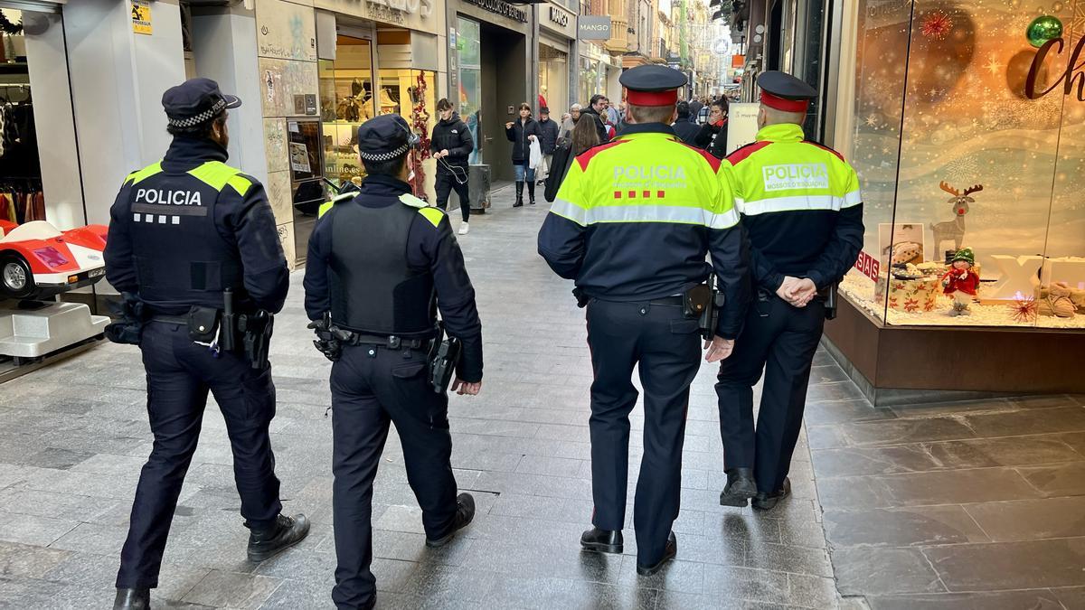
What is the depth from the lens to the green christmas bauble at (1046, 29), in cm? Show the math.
Edges: (1026, 31), (1063, 31)
Physical span across the line of sight ≈ 29.0 cm
Span in pixels = 1063 - 1026 = 37 px
Focal length ≈ 860 px
Depth = focal length × physical span / span in pixels = 860 × 29.0 / 37 = 674.1 cm
